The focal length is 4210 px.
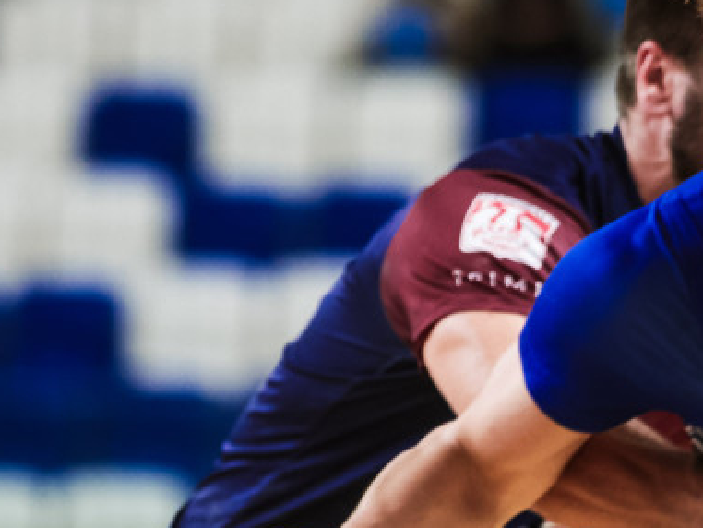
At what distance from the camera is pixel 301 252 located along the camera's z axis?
704 inches

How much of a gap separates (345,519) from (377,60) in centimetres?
1262

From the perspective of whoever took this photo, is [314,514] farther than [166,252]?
No

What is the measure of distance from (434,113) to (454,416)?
11.5 metres

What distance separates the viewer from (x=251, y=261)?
710 inches

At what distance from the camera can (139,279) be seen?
17746 millimetres

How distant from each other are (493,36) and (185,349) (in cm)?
255

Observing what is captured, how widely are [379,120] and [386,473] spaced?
12399 millimetres

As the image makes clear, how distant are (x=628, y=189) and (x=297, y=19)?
1343cm

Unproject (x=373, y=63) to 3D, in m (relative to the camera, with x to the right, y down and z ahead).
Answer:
(0.10, -0.93, 19.50)

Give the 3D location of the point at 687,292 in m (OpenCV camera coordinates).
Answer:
(0.45, 0.04, 5.61)

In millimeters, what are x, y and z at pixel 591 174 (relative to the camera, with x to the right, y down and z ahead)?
(393, -147, 6894)

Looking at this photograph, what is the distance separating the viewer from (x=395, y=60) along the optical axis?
1931 centimetres

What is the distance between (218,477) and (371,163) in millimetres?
11169

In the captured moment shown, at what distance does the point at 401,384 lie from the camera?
6952mm

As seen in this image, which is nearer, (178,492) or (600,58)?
(178,492)

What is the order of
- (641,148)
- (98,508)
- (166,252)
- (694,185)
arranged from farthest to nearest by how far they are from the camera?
(166,252), (98,508), (641,148), (694,185)

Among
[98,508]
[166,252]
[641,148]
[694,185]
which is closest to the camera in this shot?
[694,185]

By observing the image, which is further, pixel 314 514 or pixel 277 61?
pixel 277 61

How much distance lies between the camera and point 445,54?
19285mm

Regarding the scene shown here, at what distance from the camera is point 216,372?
55.5 ft

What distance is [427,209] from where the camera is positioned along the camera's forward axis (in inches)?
261

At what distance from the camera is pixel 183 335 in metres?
17.1
